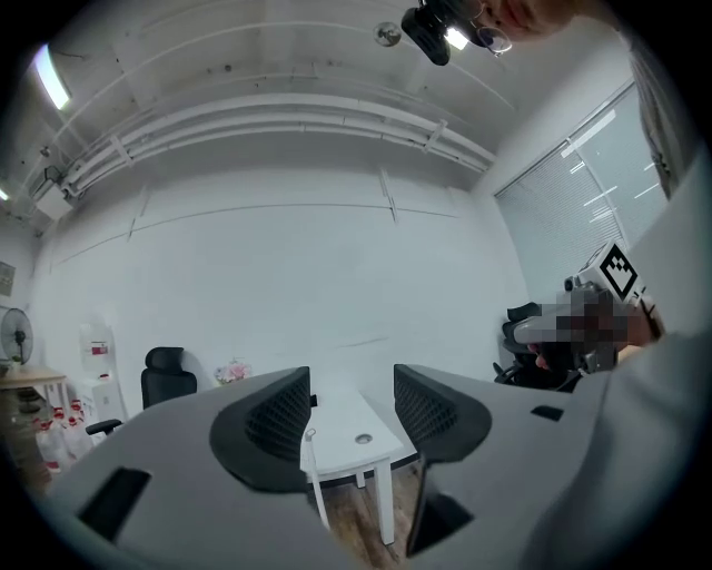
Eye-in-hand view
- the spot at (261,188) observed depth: 1.156 m
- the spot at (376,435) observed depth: 0.502 m
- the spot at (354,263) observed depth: 1.179 m
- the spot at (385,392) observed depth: 1.009 m
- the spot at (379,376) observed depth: 1.029 m
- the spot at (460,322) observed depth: 1.281 m
